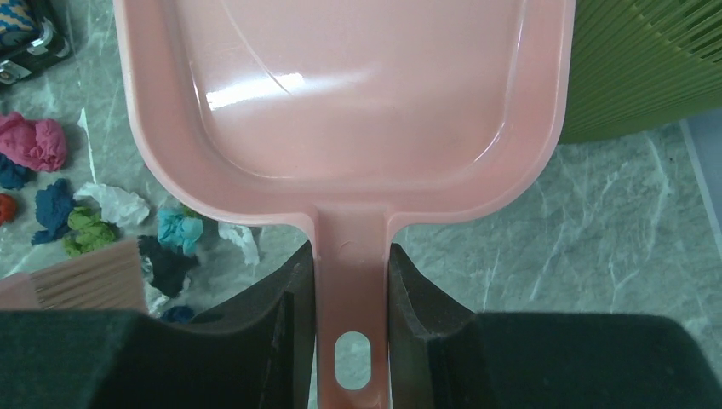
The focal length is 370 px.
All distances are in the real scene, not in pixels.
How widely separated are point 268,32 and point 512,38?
0.091 m

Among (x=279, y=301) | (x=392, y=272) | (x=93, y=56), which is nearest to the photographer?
(x=279, y=301)

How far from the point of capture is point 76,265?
0.214m

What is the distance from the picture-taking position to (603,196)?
1.202 ft

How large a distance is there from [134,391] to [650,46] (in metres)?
0.253

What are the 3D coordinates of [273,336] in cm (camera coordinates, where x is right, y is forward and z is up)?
(-1.8, 7.1, -2.6)

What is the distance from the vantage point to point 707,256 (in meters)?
0.359

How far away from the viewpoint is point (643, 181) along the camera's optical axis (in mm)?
367

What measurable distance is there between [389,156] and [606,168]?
1.053ft

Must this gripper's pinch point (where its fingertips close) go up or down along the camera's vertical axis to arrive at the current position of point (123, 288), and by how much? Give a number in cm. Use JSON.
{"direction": "down", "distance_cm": 4.0}

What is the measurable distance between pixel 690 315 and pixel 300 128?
1.390 feet

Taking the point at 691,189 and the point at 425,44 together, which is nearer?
the point at 425,44

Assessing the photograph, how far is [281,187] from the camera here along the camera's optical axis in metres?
0.142

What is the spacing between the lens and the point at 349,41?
0.136m

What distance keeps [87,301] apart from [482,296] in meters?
0.317

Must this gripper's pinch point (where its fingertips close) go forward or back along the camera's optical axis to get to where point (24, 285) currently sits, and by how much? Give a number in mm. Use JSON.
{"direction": "forward", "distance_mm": 42}

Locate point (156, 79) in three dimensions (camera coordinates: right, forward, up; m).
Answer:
(-0.070, 0.122, 0.041)

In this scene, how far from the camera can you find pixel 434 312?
3.07 inches

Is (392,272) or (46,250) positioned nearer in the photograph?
(392,272)

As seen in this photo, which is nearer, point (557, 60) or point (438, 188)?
point (557, 60)

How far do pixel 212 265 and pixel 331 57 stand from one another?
0.298 m

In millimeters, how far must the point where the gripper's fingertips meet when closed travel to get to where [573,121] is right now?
251

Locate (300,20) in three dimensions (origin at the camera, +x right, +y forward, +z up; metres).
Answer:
(-0.024, 0.132, 0.065)

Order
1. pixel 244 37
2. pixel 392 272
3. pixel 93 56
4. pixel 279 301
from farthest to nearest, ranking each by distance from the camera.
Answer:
pixel 93 56 > pixel 244 37 > pixel 392 272 > pixel 279 301

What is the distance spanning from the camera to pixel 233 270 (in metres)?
0.369

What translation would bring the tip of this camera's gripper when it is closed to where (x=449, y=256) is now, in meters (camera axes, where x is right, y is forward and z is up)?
(0.087, 0.216, -0.034)

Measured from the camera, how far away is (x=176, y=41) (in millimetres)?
129
